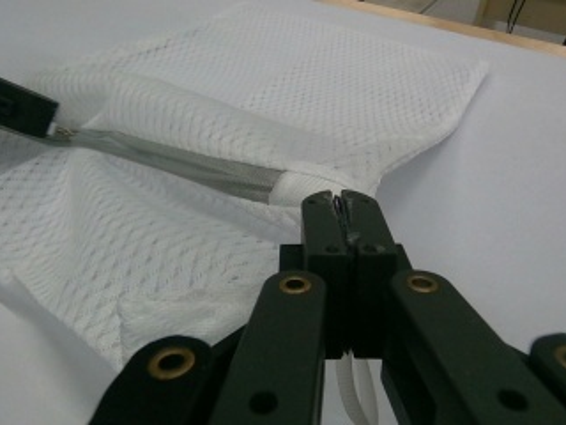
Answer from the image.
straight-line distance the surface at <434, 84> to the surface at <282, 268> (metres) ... 0.274
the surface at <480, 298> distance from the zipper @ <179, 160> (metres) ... 0.170
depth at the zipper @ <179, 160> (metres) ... 0.215
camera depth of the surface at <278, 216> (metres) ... 0.176
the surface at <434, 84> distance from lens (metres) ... 0.305
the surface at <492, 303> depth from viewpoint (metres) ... 0.173
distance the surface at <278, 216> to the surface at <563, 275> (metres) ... 0.145
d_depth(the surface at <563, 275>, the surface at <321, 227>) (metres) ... 0.088
